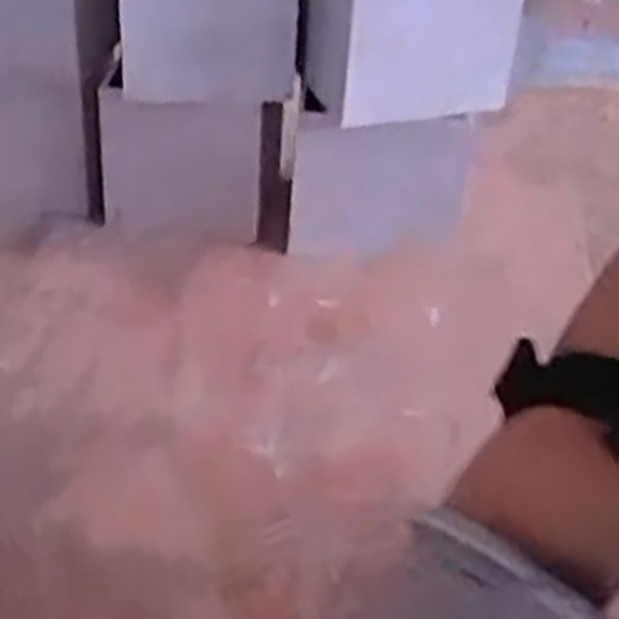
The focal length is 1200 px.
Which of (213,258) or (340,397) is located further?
(213,258)

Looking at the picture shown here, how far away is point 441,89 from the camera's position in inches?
30.22

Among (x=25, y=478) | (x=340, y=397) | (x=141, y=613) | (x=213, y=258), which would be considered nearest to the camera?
(x=141, y=613)

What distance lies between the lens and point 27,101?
84.3cm

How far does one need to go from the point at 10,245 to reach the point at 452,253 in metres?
0.309

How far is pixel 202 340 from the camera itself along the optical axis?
0.763 metres

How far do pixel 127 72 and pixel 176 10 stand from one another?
5.1 centimetres

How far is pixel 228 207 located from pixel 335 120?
10.6 cm

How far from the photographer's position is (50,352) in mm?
737

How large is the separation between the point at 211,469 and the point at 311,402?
3.23 inches

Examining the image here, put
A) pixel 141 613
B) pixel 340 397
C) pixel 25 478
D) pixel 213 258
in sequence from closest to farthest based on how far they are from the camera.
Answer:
pixel 141 613
pixel 25 478
pixel 340 397
pixel 213 258

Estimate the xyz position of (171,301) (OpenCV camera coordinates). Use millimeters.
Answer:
(-91, -5, 784)

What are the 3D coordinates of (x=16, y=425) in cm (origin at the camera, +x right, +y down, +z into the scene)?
(-17.0, 6.8, 68.3)

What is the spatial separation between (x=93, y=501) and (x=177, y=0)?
12.45 inches

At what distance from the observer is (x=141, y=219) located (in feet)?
2.770

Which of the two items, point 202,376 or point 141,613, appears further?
point 202,376

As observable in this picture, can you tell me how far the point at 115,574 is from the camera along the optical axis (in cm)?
60.4

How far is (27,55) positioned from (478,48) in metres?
0.305

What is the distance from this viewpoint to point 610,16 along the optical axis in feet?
8.308

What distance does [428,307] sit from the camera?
31.15 inches

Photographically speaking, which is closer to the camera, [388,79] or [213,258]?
[388,79]

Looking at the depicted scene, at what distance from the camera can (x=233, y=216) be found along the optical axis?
84.3 cm

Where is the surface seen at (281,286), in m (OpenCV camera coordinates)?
(-0.019, -0.016, 0.811)
